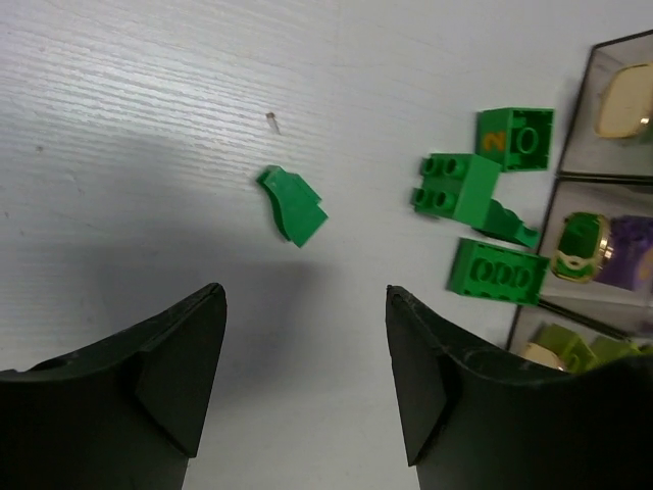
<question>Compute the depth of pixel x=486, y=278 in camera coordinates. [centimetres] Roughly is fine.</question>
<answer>Roughly 23 centimetres</answer>
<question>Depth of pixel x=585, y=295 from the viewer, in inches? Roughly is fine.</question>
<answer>Roughly 9 inches</answer>
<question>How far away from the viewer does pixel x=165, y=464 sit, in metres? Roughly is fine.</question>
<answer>Roughly 0.09 metres</answer>
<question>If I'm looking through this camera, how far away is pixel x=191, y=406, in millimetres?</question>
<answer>Roughly 111 millimetres</answer>
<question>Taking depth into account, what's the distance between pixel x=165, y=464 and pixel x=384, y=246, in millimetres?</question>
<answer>Roughly 146 millimetres</answer>
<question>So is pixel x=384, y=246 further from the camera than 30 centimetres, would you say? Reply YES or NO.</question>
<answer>NO</answer>
